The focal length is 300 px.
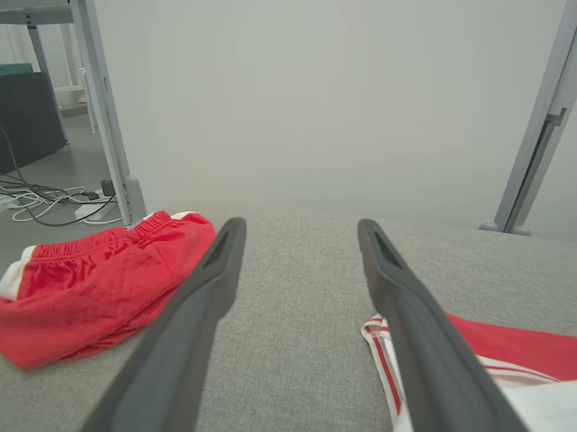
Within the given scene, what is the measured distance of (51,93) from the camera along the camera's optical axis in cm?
170.3

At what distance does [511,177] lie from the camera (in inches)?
22.73

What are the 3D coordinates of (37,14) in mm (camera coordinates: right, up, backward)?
(-1085, 872, -1261)

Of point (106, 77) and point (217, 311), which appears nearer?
point (217, 311)

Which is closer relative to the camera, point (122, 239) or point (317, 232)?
point (122, 239)

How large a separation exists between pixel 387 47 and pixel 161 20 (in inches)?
19.55

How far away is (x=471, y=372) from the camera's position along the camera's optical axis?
2.13 inches

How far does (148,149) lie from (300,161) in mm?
428

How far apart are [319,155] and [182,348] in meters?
0.648

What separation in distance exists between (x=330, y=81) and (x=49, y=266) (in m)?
0.556

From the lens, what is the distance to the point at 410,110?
1.896ft

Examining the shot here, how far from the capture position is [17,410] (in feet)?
0.633

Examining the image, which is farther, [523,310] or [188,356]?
[523,310]

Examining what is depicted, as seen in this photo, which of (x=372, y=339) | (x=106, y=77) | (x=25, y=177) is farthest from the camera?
(x=25, y=177)

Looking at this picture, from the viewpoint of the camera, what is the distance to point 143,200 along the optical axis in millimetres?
918

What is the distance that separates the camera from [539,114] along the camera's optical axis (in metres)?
0.513

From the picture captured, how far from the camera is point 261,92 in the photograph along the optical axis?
65.6cm

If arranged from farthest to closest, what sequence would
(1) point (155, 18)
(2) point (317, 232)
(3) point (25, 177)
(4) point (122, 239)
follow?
1. (3) point (25, 177)
2. (1) point (155, 18)
3. (2) point (317, 232)
4. (4) point (122, 239)

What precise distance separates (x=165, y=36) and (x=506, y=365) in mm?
813

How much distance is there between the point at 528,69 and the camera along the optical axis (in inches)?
19.11

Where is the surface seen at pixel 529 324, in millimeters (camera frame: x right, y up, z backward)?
(200, -91, -226)

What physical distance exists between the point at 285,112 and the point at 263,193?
8.59 inches

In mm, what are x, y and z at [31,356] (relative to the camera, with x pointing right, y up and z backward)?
(-175, -96, -208)
